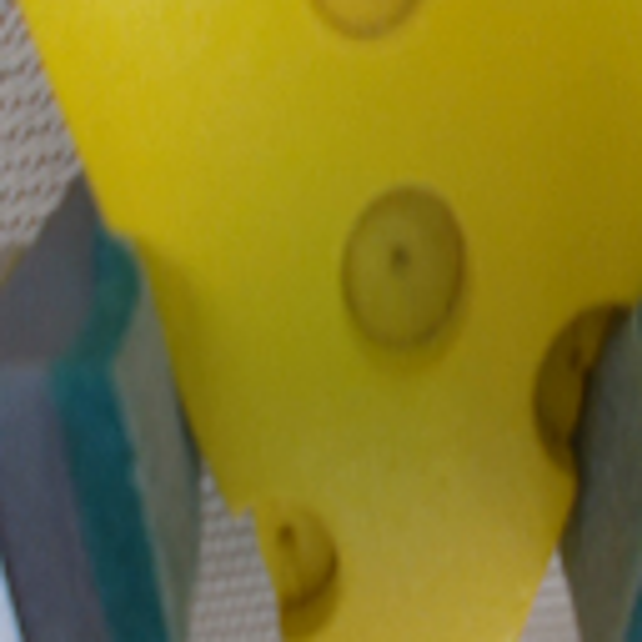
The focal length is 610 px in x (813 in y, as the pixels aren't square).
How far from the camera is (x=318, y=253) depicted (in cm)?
6.7

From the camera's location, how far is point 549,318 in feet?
0.22

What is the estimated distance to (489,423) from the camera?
76mm

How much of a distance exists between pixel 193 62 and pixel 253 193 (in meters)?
0.01

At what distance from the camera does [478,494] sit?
80 millimetres

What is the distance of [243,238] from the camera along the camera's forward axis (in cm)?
6.6

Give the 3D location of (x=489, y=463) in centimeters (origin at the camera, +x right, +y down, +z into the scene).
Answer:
(2.1, 1.3, 7.8)

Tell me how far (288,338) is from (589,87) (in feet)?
0.13

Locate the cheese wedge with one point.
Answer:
[378,278]

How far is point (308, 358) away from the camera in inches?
2.88

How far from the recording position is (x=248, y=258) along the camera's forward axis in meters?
0.07

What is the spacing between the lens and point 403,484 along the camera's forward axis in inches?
3.10

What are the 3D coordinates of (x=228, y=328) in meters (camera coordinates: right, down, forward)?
(-0.010, 0.000, 0.063)

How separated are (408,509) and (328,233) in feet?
0.10
